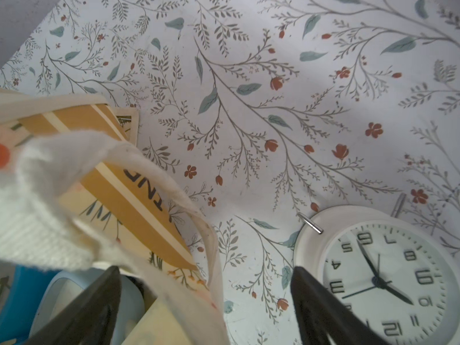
Question: What is the forward (approach-axis) distance from the jaw tips to the white alarm clock located at <376, 261>? Reply in plain English.
Answer: 5.1 cm along the approach axis.

Question: Say whether the arm needs to shift left or right to align with the white alarm clock located at <376, 261>. Reply in plain English.
Answer: That's right.

